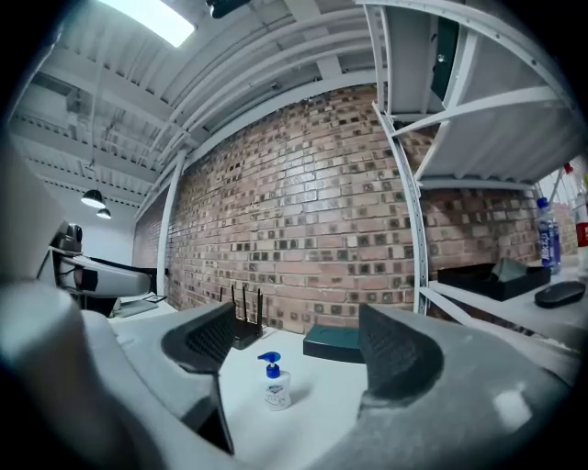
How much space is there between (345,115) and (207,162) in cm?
140.8

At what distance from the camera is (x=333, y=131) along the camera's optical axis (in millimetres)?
694

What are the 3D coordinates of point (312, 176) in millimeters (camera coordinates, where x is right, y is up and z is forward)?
(97, 318, 704)

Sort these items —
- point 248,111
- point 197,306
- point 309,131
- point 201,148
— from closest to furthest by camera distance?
1. point 309,131
2. point 197,306
3. point 248,111
4. point 201,148

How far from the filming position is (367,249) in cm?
54.4

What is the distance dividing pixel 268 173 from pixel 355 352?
999 mm

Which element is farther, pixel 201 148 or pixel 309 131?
pixel 201 148

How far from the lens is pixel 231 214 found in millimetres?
925

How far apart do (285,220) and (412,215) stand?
1.915 ft

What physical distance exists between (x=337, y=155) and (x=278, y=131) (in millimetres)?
530

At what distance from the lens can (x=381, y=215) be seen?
53.8 cm

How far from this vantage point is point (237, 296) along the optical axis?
31.34 inches

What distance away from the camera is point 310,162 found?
72.6 cm

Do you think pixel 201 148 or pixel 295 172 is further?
pixel 201 148

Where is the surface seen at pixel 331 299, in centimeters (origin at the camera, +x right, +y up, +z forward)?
(16.1, -28.2, 57.1)

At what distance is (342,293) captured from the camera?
1.826 ft

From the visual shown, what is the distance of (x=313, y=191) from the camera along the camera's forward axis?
689mm

